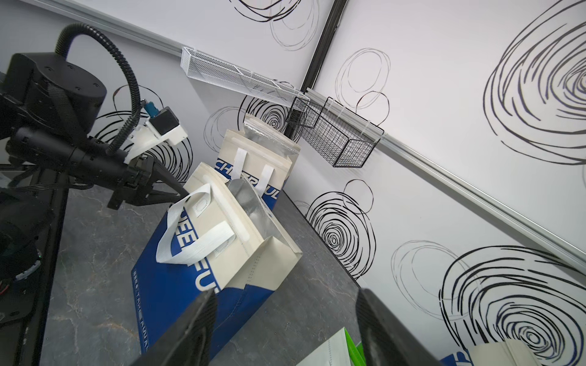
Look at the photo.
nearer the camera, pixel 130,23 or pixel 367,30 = pixel 130,23
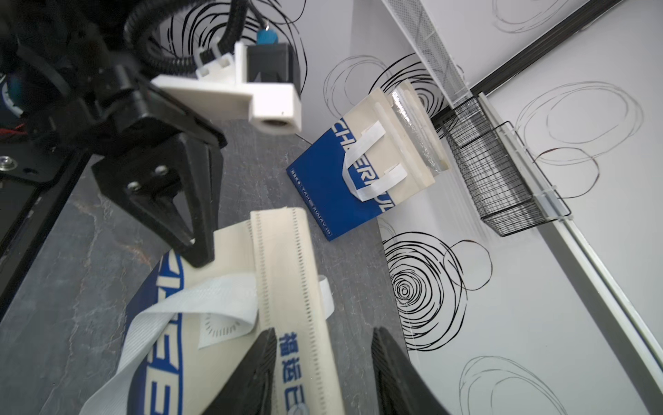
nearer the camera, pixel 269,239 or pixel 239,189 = pixel 269,239
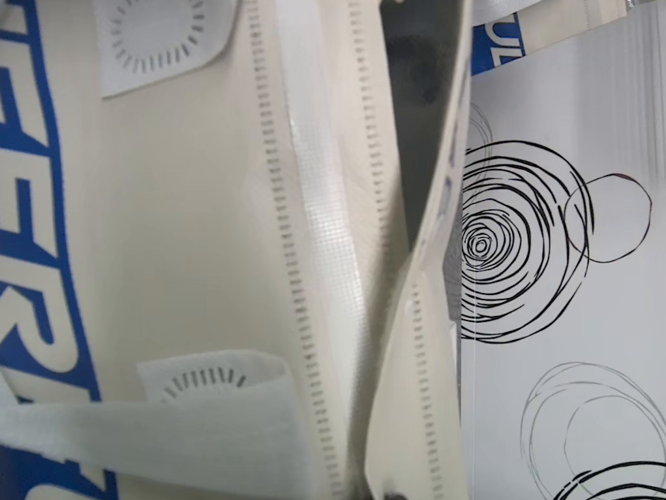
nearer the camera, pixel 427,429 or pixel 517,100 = pixel 427,429
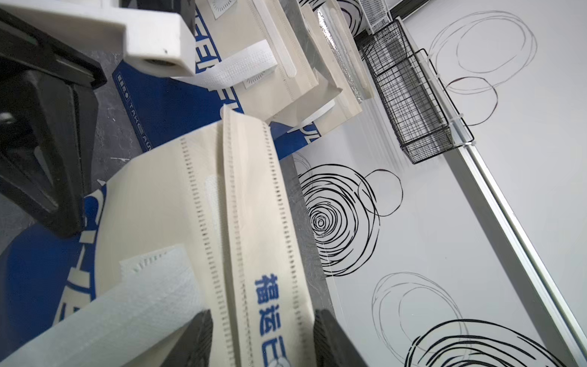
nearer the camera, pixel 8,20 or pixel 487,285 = pixel 8,20
